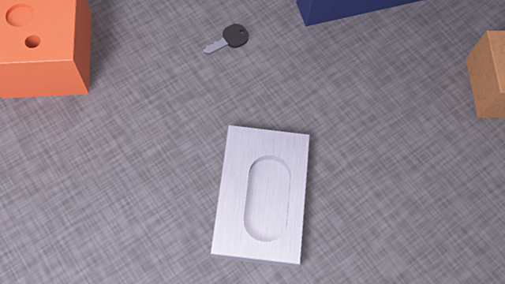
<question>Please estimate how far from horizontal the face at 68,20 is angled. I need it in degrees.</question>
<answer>0°</answer>
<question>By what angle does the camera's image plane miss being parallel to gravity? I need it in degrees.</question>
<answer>66°</answer>
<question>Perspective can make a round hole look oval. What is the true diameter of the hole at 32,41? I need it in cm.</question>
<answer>1.0 cm</answer>
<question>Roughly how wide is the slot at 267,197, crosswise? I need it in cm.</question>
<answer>2.9 cm</answer>
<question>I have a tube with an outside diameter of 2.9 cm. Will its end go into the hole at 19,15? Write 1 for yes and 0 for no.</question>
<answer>0</answer>
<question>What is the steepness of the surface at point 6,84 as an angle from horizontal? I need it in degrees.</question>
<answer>90°</answer>
